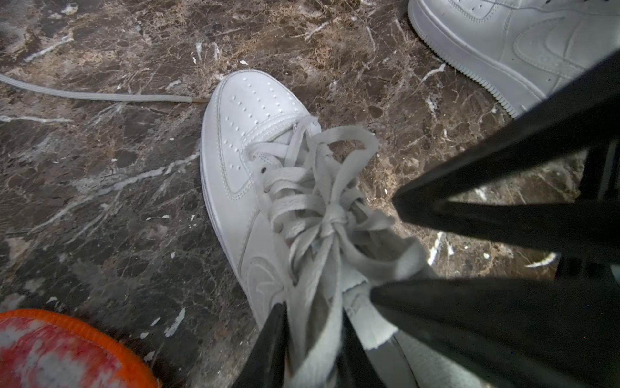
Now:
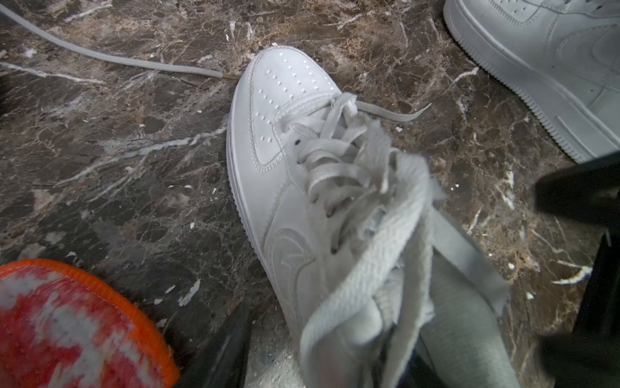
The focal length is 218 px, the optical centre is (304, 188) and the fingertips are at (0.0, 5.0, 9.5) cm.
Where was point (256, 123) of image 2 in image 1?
[225, 150]
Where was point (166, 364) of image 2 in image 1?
out of view
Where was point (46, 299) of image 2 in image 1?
[30, 349]
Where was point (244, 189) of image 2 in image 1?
[219, 216]
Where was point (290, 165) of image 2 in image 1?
[258, 193]
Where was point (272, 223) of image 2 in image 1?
[246, 251]
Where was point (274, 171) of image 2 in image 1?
[245, 199]
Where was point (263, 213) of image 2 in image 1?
[237, 241]
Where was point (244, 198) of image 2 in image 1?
[219, 225]
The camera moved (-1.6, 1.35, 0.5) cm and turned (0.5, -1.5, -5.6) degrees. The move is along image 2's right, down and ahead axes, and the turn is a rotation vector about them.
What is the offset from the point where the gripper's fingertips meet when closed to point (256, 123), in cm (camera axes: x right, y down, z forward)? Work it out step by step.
In image 1: (225, 150)
Lens distortion: small
Without the rotation = (225, 150) rotated by (-0.5, 1.5, 5.6) degrees = (235, 145)
Parallax in y = 145 − 123 = 22 px
Pixels from centre = 145 − 188 = -43 px
Depth = (focal length × move down − pixels from centre × move ahead) / parallax = (218 × 1.35 − (-43) × 0.5) / 22 = (294.3 − (-21.5)) / 22 = 315.8 / 22 = 14.4 cm
Right of the camera ≈ -3.2 cm
Down from the camera ≈ -4.0 cm
From the fingertips = (right, down, depth) − fingertips = (-3.2, -4.0, 14.4) − (0.0, 5.0, 9.5) = (-3.2, -9.0, 4.9) cm
Would the fingertips close on that exact spot? no
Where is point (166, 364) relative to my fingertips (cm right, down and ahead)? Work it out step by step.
In image 1: out of view, so can't triangulate
Estimated depth ≈ 12.6 cm
Right of the camera ≈ -8.0 cm
Down from the camera ≈ 9.6 cm
From the fingertips = (right, down, depth) − fingertips = (-8.0, 9.6, 12.6) − (0.0, 5.0, 9.5) = (-8.0, 4.6, 3.1) cm
Would the fingertips close on that exact spot? no
